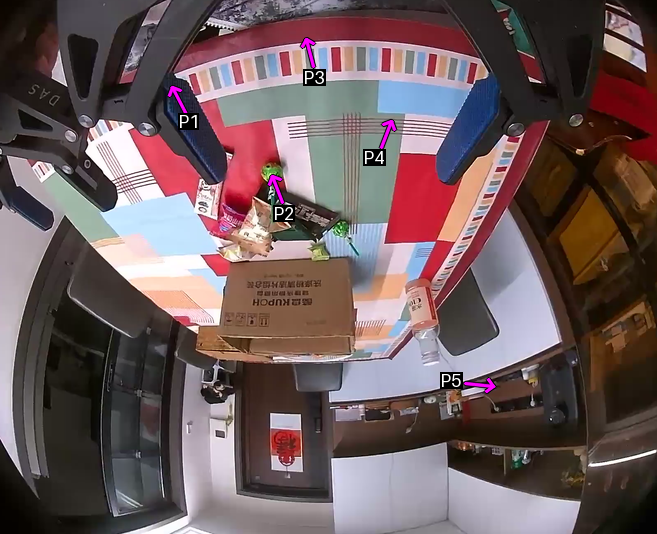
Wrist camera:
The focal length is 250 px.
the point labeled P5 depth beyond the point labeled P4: 97 centimeters.
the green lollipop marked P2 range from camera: 28 centimeters.
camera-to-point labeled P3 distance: 16 centimeters.
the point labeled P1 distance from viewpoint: 5 centimeters.
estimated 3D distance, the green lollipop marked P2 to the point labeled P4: 15 centimeters.
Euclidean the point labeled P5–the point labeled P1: 179 centimeters.
